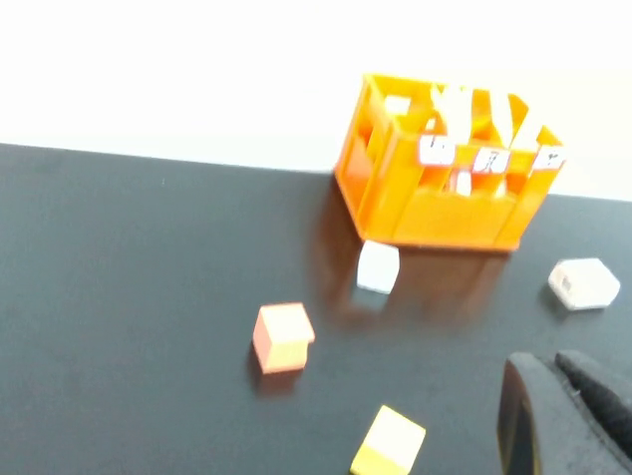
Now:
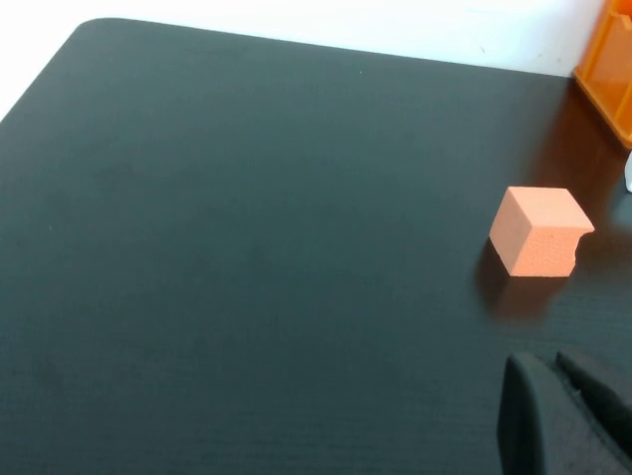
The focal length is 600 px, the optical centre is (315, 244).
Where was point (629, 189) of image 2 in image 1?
[357, 285]
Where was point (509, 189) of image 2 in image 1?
[261, 310]
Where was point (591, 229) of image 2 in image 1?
[313, 338]
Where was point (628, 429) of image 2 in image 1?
on the gripper
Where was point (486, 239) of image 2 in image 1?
[251, 341]
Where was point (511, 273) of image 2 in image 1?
[264, 372]
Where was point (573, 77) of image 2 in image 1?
[334, 174]
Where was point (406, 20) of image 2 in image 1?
[199, 135]
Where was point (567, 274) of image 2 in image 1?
[302, 367]
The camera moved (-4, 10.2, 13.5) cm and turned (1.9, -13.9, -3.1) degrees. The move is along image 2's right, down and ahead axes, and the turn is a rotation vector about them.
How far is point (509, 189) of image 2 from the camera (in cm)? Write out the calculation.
In image 1: (261, 310)
Lens distortion: small
Without the rotation = (261, 310) rotated by (-1.9, 13.9, 3.1) degrees = (403, 332)
Disparity in y = 332 - 189 = 143 px
Pixels from centre = 332 - 244 = 88 px
Depth = (focal length × move down - pixels from centre × move ahead) / disparity = (600 × 10.2 - 88 × 13.5) / 143 = (6120 - 1188) / 143 = 4932 / 143 = 34.5 cm
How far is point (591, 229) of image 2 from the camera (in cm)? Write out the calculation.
In image 1: (313, 338)
Lens distortion: small
Without the rotation = (313, 338) rotated by (-1.9, 13.9, 3.1) degrees = (456, 365)
Disparity in y = 365 - 229 = 136 px
Pixels from centre = 365 - 244 = 121 px
Depth = (focal length × move down - pixels from centre × move ahead) / disparity = (600 × 10.2 - 121 × 13.5) / 136 = (6120 - 1633.5) / 136 = 4486.5 / 136 = 33.0 cm
